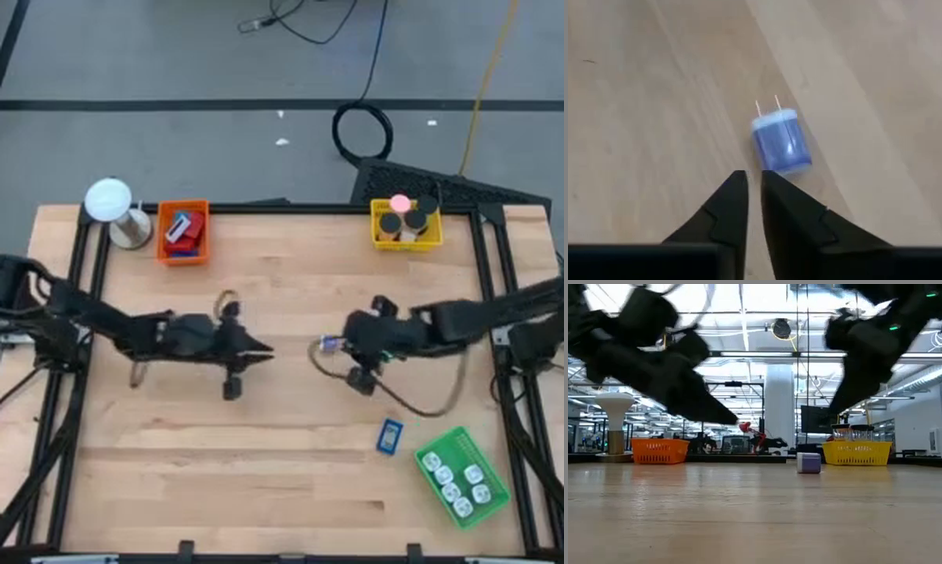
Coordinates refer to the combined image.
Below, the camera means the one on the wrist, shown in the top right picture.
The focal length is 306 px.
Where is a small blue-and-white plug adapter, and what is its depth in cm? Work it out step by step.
Pixel: (780, 141)
Opposite edges: (769, 112), (790, 174)
Size in pixels = sqrt((790 - 769)**2 + (174 - 112)**2) = 65 px
Actual size ~ 3.7 cm
Distance = focal length * actual size / size in pixels = 306 * 3.7 / 65 = 17.4 cm
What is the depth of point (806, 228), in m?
0.064
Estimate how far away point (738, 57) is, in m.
0.228
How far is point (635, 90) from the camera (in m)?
0.223
